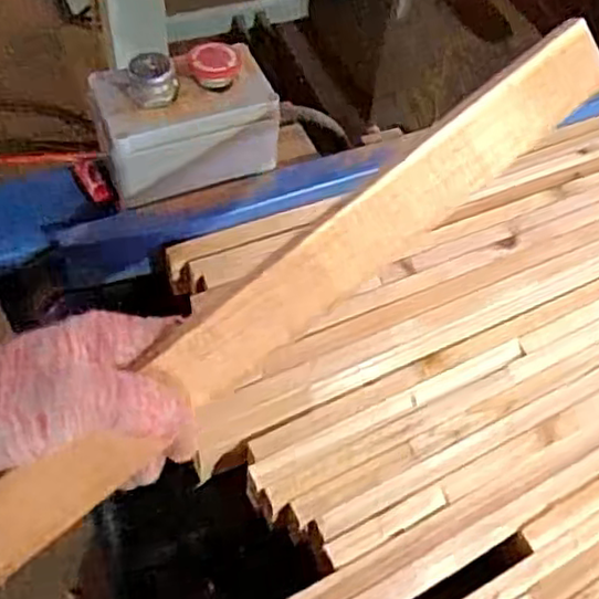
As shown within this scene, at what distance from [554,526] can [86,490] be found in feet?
0.914

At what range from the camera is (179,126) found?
1.700 ft

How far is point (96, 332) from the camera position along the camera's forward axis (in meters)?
0.415

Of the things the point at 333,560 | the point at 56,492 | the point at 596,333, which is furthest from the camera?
the point at 596,333

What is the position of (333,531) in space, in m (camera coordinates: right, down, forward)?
(0.023, 0.134, 0.467)

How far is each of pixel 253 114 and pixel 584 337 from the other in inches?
11.82

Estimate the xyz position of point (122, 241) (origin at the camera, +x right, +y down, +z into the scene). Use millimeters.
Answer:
(-131, -47, 560)

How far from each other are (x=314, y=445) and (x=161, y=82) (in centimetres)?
26.8

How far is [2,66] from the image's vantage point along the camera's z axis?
1890 mm

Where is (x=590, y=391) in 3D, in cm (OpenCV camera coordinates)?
(21.0, 6.4, 52.4)

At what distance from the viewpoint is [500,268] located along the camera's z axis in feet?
1.887

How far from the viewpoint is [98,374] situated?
0.393 meters

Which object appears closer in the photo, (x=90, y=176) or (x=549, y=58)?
(x=549, y=58)

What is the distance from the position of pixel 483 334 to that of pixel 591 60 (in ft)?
0.699

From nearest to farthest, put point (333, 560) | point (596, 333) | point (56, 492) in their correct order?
point (56, 492) < point (333, 560) < point (596, 333)

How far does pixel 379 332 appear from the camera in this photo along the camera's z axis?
21.29 inches

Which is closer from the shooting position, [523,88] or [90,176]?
[523,88]

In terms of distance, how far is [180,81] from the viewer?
540 mm

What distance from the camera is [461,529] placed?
474mm

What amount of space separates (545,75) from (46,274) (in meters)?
0.392

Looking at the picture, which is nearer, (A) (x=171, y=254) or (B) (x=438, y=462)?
(B) (x=438, y=462)

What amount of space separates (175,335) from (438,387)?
0.199 meters

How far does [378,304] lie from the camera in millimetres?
550
